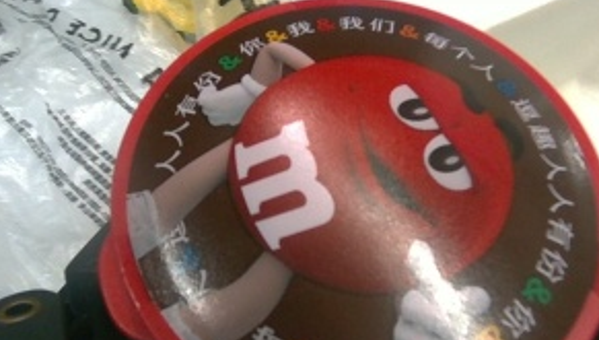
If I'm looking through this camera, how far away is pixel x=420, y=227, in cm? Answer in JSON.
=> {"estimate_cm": 5.3}
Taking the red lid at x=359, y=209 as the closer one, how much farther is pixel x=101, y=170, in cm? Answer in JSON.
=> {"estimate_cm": 15.8}
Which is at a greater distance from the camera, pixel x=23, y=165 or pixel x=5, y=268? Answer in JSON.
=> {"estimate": "pixel x=23, y=165"}
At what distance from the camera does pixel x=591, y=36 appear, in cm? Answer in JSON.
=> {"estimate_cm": 23.0}
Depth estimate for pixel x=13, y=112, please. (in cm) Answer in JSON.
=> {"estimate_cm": 21.6}
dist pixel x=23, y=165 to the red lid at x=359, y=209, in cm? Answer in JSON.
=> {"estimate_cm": 20.6}
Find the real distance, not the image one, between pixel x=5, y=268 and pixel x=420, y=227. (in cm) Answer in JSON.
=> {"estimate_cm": 18.7}
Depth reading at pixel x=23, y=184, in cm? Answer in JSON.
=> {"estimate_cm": 20.3}
